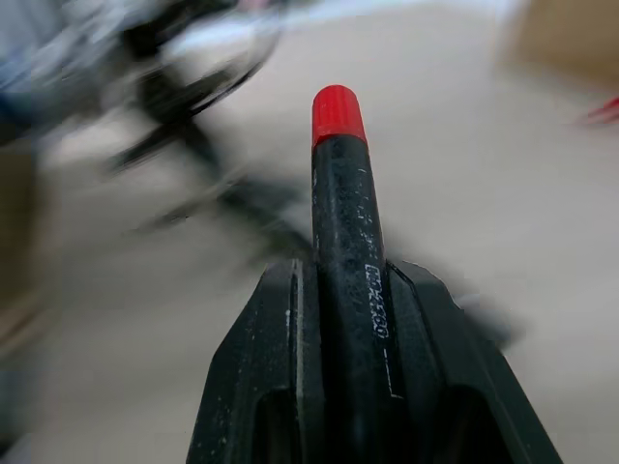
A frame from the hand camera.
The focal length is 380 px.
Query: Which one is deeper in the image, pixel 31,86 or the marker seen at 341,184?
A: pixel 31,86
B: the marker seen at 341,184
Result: A
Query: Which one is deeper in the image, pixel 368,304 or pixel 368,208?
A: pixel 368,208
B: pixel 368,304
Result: A
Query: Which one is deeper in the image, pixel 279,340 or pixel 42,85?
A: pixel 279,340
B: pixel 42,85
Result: B
